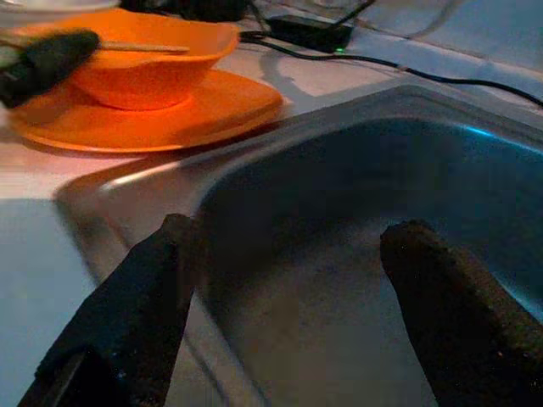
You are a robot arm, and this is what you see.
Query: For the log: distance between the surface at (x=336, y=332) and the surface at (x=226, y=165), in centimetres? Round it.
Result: Approx. 20 centimetres.
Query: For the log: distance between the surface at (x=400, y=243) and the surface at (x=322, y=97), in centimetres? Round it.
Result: Approx. 32 centimetres.
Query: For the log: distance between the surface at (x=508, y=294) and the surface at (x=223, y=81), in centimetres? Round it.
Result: Approx. 34 centimetres.
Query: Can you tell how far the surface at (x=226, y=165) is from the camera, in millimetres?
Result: Approx. 262 millimetres.
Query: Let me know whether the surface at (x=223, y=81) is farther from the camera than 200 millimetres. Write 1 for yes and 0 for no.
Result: 1
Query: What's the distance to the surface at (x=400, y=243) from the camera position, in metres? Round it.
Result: Approx. 0.09 metres.
